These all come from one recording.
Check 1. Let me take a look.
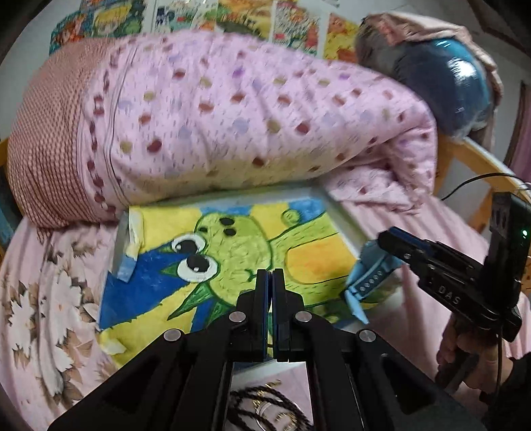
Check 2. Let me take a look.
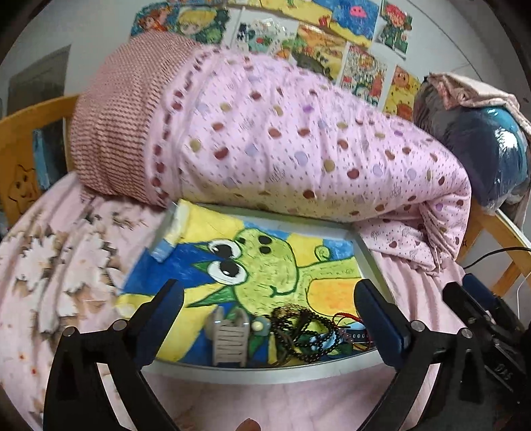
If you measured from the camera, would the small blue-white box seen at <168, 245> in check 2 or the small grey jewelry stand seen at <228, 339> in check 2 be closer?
small grey jewelry stand
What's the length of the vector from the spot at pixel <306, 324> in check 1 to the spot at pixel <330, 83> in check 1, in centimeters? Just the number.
33.1
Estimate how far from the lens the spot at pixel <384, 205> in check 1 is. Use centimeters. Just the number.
39.3
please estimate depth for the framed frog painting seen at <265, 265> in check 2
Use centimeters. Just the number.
30.8
